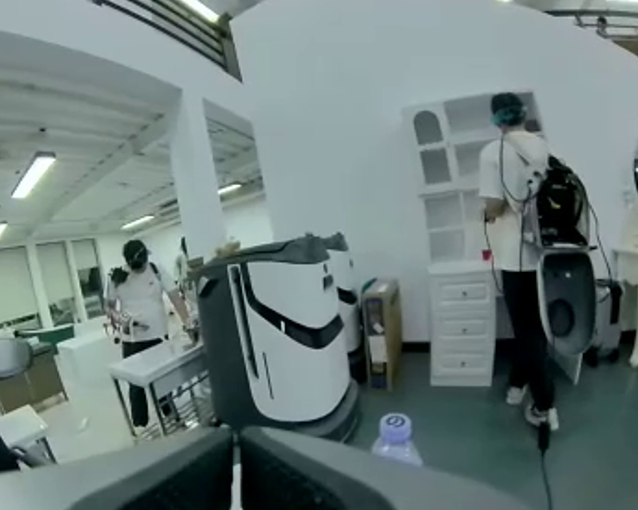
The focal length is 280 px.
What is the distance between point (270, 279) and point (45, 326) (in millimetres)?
5519

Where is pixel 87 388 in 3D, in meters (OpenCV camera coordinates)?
(-2.718, 1.614, 2.328)

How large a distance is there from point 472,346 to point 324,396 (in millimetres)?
1005

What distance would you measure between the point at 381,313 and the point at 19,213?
529.2 cm

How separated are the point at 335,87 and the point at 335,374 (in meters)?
2.23

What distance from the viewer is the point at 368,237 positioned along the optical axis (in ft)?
7.65

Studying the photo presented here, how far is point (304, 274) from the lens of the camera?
1.20 meters

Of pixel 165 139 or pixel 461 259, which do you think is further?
pixel 165 139

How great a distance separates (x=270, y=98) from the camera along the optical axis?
2513 millimetres

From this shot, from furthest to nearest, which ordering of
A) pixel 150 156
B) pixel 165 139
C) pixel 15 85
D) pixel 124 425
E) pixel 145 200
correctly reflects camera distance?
pixel 145 200 > pixel 150 156 > pixel 165 139 > pixel 124 425 > pixel 15 85

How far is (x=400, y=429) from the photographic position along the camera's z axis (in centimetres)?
24.9

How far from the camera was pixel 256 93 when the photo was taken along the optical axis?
2.56m

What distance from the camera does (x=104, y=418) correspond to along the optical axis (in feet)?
5.75

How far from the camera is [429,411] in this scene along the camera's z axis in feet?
4.80

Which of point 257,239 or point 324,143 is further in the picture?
point 257,239

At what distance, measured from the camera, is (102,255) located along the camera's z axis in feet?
15.29

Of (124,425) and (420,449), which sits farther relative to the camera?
(124,425)

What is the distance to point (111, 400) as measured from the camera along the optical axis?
6.895ft

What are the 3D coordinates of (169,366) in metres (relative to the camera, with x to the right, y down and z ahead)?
(-0.827, 0.636, 1.328)

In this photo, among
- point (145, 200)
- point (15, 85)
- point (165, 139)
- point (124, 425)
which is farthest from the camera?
point (145, 200)

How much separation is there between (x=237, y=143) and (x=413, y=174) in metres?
2.62

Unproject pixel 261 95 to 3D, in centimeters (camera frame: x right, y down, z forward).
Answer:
(-48.5, -158.1, 254.3)

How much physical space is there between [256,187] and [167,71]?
11.615 ft
